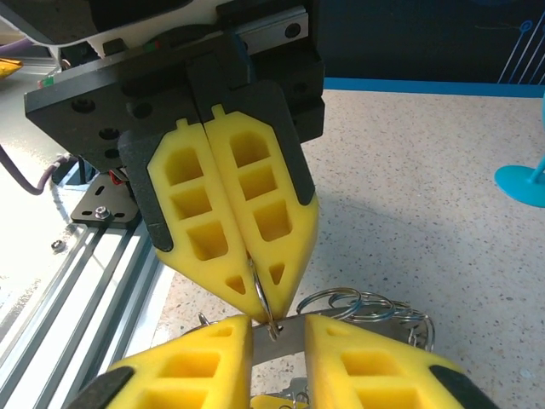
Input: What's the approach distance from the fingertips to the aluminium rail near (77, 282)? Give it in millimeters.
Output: Close to 166 mm.
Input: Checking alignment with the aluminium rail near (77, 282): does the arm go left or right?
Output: Left, I think.
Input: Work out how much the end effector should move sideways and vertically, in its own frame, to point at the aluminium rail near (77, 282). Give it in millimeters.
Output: Shift 177 mm to the left and 118 mm down.
